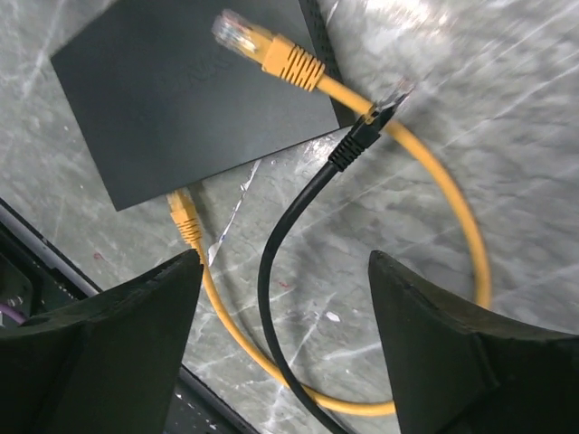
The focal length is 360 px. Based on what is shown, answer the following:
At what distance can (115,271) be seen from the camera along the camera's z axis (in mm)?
289

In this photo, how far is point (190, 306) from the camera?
13.5 centimetres

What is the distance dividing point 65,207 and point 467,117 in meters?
0.30

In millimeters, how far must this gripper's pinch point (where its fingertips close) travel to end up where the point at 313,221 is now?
52

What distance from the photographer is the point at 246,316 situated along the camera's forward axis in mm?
241

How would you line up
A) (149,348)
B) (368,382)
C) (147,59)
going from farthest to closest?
(368,382) → (147,59) → (149,348)

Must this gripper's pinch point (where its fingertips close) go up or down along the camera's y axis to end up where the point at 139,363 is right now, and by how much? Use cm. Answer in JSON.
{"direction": "down", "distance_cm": 2.0}

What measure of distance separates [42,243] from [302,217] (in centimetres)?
27.8

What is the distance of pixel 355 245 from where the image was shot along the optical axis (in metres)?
0.19

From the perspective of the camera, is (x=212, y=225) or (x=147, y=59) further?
(x=212, y=225)

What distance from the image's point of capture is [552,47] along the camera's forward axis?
0.13 metres

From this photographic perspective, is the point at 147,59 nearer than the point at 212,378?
Yes

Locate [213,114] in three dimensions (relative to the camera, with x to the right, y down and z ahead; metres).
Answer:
(-0.040, -0.049, 0.172)

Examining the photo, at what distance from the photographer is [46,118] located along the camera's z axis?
26.8 centimetres

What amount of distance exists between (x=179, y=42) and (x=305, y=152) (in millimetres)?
80

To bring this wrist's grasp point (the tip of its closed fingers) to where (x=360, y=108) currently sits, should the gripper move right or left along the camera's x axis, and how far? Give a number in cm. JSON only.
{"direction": "right", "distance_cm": 3.1}

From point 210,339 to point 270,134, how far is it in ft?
0.57

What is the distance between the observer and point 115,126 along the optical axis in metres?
0.20

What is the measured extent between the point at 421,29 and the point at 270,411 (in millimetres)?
259

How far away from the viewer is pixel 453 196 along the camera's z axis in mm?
157

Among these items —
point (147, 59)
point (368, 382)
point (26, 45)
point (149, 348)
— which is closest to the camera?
point (149, 348)

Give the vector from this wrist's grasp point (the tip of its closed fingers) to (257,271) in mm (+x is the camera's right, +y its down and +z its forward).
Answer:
(-19, 17, 75)

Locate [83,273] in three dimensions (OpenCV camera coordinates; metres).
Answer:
(-0.187, 0.051, 0.310)

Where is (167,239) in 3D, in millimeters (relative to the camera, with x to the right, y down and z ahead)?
(-91, 17, 250)

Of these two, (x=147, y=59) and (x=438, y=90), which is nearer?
(x=438, y=90)

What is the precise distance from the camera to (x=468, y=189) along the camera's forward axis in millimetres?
158

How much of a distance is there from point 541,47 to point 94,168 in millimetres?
275
